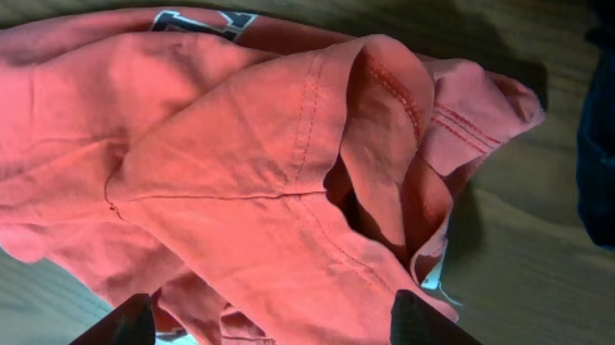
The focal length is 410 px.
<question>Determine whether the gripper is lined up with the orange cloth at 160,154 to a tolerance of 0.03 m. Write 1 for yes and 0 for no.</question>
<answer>0</answer>
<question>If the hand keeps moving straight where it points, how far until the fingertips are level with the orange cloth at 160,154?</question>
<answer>12.2 cm</answer>
